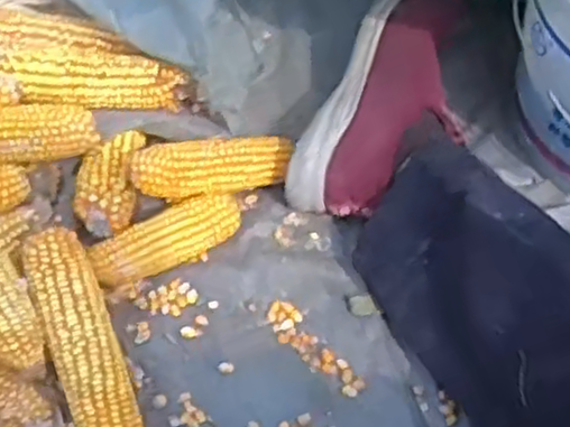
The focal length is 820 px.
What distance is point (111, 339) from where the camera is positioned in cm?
63.5

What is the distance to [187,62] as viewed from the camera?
683mm

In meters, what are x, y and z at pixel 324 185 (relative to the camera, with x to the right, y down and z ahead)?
(0.034, -0.024, 0.708)

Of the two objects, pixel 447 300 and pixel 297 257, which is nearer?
pixel 447 300

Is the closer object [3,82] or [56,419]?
[56,419]

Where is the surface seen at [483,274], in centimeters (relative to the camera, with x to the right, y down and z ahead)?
(14.4, 4.4, 59.3)

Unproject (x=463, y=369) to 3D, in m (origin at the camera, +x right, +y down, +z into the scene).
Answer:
(0.137, 0.119, 0.622)

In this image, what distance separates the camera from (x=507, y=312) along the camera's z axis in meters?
0.568

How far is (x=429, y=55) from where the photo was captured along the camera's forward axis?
0.719 meters

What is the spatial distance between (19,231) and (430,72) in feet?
1.243

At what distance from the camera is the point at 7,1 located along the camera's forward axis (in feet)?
2.525

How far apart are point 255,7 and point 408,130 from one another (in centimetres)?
24.8

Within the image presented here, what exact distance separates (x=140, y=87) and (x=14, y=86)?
0.110 m

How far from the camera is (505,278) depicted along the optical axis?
1.891ft

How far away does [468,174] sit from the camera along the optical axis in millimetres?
641

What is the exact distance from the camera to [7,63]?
71.8 centimetres

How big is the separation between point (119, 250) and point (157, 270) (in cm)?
3.7

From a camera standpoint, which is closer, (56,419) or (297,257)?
(56,419)

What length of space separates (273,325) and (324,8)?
353 mm

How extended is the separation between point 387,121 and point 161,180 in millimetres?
199

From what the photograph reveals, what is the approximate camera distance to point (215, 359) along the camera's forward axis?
2.180 feet
